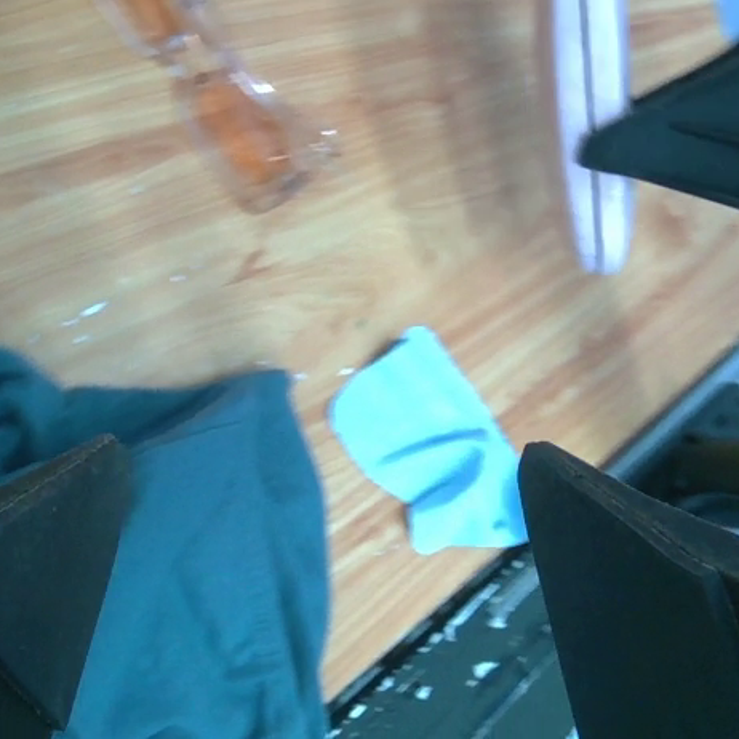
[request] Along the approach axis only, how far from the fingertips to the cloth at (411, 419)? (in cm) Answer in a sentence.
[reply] Moving straight along its axis, the tool tip reaches the level of the cloth at (411, 419) after 12.7 cm.
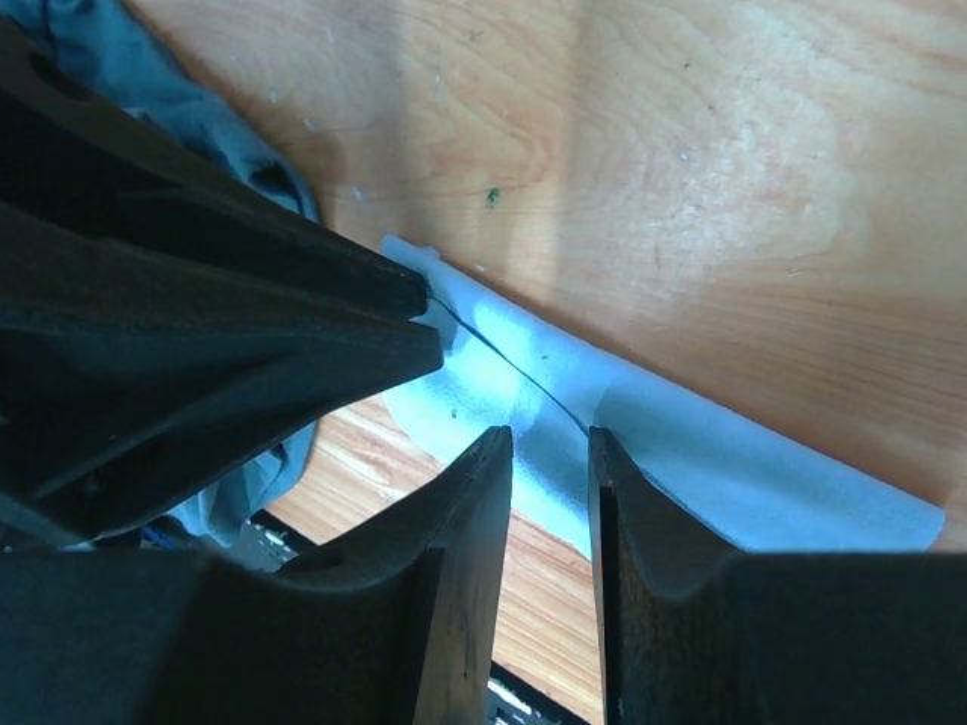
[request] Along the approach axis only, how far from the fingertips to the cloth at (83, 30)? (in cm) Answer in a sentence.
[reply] Moving straight along its axis, the tool tip reaches the level of the cloth at (83, 30) after 11.4 cm.
